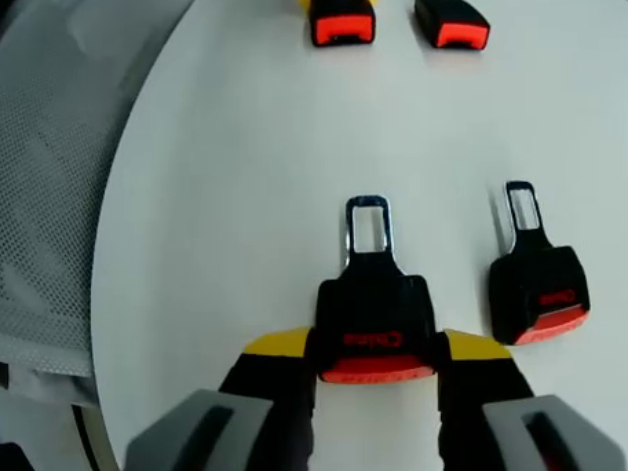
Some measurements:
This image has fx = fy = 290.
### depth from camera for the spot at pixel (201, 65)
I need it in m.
The z-distance from the camera to the spot at pixel (201, 65) is 0.214 m.

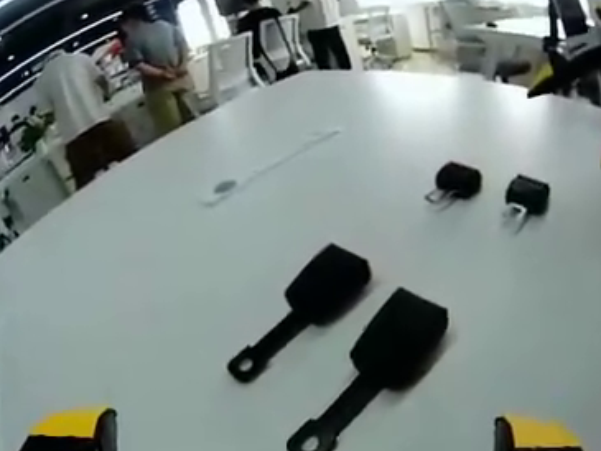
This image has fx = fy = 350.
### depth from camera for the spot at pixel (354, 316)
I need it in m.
The z-distance from the camera to the spot at pixel (354, 316) is 0.307 m.

